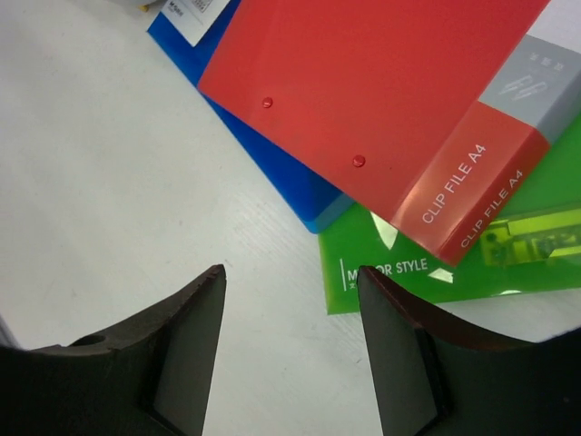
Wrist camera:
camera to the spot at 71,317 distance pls 0.381 m.
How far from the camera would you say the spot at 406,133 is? 0.220 m.
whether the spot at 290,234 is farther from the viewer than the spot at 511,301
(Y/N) Y.
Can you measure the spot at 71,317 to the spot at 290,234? 0.277 m.
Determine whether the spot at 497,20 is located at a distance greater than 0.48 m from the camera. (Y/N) N.
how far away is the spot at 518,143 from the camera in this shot 0.192 m.
